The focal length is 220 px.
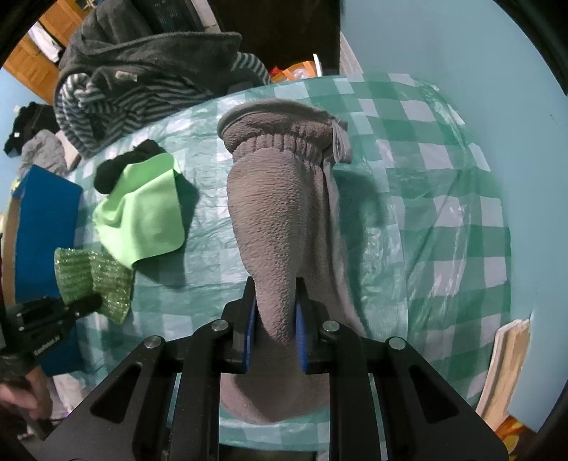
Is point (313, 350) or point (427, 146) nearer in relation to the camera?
point (313, 350)

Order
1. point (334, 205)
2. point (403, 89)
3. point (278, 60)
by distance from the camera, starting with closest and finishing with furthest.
point (334, 205)
point (403, 89)
point (278, 60)

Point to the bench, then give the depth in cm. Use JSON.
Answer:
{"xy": [444, 184], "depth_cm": 15.7}

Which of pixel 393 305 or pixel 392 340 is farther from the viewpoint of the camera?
pixel 393 305

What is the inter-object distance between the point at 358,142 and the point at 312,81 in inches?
3.99

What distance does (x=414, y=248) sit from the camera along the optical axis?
153 millimetres

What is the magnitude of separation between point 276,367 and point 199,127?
0.804 ft

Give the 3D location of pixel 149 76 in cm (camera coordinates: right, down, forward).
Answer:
(-25.4, -31.1, 30.8)

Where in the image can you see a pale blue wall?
[444,46]

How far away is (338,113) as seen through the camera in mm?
194

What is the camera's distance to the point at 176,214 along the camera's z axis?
18.6cm

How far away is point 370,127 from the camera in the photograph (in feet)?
0.603

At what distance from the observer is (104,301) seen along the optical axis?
0.187 m

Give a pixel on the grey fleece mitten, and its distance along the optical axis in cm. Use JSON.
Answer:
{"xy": [277, 213], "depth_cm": 10.3}

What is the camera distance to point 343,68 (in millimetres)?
755

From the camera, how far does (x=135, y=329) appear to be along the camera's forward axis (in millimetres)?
188

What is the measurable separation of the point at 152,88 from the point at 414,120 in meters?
0.498

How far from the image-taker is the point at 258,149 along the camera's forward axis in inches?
4.52

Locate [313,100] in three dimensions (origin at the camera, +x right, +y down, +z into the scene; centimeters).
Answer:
(4.1, -13.9, 20.3)

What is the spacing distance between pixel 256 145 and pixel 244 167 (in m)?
0.016
